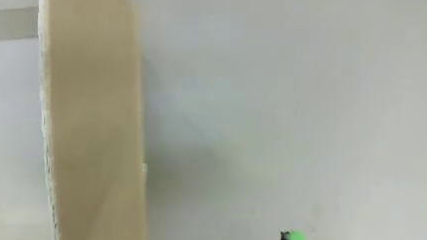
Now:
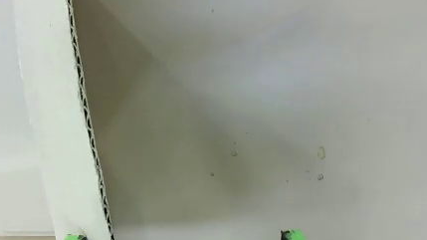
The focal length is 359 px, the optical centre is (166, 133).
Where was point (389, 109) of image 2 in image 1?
[366, 176]
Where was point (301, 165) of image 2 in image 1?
[301, 220]
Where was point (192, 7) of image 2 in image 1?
[232, 85]
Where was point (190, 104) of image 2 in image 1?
[222, 168]
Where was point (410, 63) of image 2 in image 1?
[383, 141]
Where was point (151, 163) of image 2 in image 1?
[183, 219]
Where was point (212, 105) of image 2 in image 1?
[240, 170]
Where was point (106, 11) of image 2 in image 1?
[156, 77]
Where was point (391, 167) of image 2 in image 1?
[363, 220]
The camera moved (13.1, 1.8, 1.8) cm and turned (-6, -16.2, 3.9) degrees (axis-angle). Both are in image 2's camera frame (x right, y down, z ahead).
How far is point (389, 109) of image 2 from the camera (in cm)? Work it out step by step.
Same point in image 1: (366, 176)
Lens distortion: too large to triangulate
Estimated depth ≈ 27.8 cm
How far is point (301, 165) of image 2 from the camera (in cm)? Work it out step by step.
Same point in image 1: (301, 220)
Lens distortion: too large to triangulate
Estimated depth ≈ 29.8 cm
